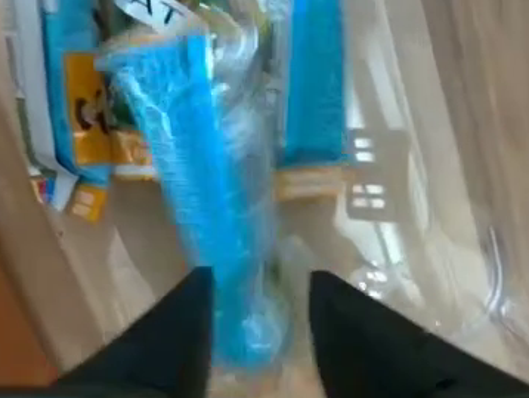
**Estimate the distance between the fingertips and the light blue foil-wrapped granola bar at pixel (201, 194). Report lengths in cm. A rough figure will do. Spell it out.**
Four centimetres.

